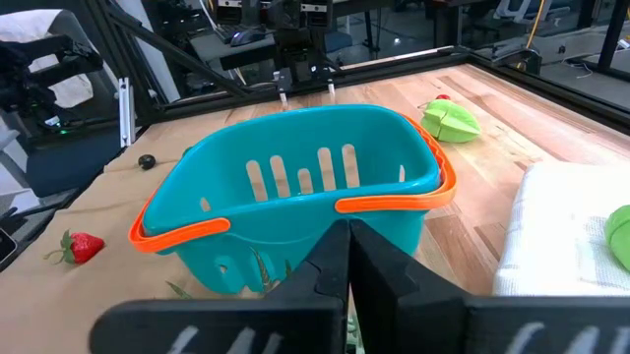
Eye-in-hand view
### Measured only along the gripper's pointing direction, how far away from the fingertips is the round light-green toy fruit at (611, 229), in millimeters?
97 mm

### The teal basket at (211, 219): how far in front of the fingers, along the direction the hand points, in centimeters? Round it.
8 cm

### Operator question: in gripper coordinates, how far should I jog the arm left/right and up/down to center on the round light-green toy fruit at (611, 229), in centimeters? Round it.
right 19 cm, then down 5 cm

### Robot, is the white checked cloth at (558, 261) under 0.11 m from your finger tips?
no

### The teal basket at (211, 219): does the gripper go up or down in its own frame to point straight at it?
down

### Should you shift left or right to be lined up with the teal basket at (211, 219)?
left

